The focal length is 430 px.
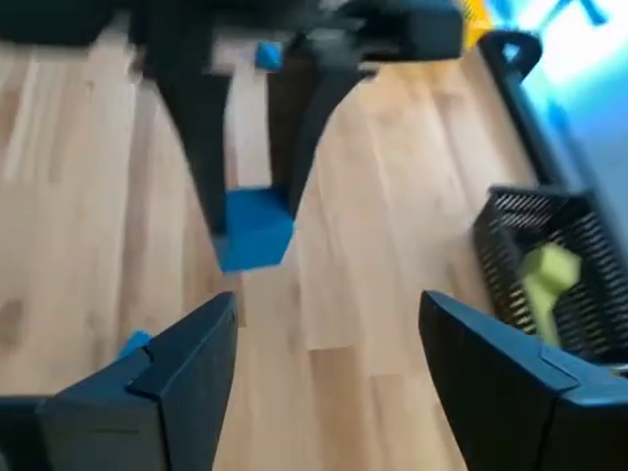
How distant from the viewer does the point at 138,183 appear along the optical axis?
0.332 meters

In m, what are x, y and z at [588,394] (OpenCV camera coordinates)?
(0.037, 0.022, 0.059)

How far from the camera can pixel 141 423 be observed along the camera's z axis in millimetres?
54

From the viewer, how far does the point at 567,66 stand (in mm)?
2378

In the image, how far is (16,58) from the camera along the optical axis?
0.353 m

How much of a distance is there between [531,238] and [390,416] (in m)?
0.234

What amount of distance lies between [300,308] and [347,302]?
39 mm

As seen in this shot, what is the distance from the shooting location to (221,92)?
0.532ft

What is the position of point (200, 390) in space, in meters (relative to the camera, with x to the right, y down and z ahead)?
(-0.021, 0.028, 0.076)

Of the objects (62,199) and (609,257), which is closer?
(62,199)

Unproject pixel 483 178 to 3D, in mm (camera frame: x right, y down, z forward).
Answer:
(175, -59, 449)

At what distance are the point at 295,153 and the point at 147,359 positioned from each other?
0.148 m

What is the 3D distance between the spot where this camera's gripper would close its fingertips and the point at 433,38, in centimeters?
15.0

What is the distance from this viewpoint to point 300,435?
28.2 centimetres

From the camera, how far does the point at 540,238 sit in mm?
427

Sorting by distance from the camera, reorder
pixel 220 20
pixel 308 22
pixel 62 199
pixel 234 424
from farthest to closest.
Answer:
pixel 62 199, pixel 234 424, pixel 308 22, pixel 220 20

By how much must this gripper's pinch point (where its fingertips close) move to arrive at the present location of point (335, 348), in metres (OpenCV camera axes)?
(0.010, 0.065, 0.208)

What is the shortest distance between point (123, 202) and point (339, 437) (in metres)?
0.234

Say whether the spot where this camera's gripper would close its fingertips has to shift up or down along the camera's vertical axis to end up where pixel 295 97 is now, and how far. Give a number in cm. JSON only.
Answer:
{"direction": "up", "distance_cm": 8.1}

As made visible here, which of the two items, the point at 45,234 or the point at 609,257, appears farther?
the point at 609,257

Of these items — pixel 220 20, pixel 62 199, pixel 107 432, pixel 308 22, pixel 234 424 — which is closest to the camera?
pixel 107 432

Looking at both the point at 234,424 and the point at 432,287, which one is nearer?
the point at 234,424

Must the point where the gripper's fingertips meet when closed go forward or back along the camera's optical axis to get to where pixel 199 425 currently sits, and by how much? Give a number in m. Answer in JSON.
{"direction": "back", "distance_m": 0.034}

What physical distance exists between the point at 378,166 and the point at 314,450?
0.257 metres

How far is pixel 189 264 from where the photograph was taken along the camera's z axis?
1.029 ft

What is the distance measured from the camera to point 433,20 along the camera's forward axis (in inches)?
7.65

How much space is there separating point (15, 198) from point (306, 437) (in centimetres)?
26.9
